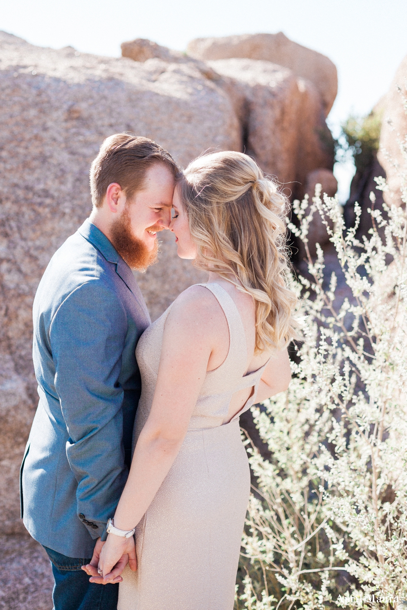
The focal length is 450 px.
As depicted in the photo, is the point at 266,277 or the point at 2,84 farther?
the point at 2,84

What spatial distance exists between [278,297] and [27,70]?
365 centimetres

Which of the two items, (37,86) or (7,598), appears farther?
(37,86)

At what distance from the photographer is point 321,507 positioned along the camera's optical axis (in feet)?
9.21

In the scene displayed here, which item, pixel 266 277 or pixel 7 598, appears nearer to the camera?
pixel 266 277

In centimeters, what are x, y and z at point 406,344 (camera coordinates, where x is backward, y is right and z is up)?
(-220, 99, -19)

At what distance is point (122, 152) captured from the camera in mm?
1807

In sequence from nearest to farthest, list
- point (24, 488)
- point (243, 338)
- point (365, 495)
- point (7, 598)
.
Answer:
1. point (243, 338)
2. point (24, 488)
3. point (365, 495)
4. point (7, 598)

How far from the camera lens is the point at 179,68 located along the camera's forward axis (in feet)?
16.3

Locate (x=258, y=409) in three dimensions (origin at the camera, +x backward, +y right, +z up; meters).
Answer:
(-3.25, 0.40, -0.76)

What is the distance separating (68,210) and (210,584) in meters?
2.99

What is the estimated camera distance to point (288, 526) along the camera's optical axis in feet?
11.2

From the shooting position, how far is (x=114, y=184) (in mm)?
1804

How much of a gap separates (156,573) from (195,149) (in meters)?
3.69

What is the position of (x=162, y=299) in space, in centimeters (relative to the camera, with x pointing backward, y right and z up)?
(-399, -36, 5)

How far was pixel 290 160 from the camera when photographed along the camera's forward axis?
19.2ft

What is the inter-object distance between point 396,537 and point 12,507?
2.64m

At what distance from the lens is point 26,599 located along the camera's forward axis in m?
2.88

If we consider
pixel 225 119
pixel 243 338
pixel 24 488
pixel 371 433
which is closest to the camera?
pixel 243 338

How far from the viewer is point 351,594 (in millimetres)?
2510

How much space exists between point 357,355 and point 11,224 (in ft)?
8.99

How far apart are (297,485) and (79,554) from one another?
163 cm

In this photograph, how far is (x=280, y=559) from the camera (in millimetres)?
2975
